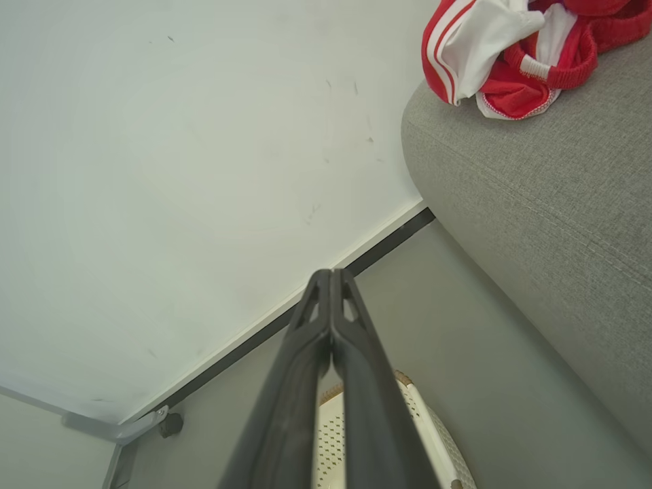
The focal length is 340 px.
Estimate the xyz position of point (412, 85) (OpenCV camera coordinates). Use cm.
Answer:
(15.7, -28.4, 59.5)

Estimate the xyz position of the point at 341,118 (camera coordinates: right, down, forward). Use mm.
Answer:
(32, -229, 615)

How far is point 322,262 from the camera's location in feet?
2.523

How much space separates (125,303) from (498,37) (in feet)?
2.771

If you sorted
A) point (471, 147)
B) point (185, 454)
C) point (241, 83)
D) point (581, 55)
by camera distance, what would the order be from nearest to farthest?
point (581, 55) → point (471, 147) → point (241, 83) → point (185, 454)

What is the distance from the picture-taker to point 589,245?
20.1 cm

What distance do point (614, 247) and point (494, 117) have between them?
6.12 inches

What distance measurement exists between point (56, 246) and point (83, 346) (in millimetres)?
293

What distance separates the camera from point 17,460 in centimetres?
72.9

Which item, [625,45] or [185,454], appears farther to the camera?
[185,454]

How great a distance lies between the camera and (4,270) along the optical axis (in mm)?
690

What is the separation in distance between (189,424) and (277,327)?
1.216ft

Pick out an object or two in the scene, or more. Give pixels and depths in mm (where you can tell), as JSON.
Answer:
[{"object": "sofa", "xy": [589, 203], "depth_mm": 205}, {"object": "clothing", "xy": [506, 48], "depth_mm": 247}, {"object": "basket", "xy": [426, 435]}]

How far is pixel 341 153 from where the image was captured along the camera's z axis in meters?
0.647

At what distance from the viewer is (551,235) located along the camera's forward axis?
23.0 cm

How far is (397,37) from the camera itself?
55.5 cm

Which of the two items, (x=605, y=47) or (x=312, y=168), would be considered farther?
(x=312, y=168)

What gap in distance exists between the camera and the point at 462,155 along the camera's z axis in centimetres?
33.3
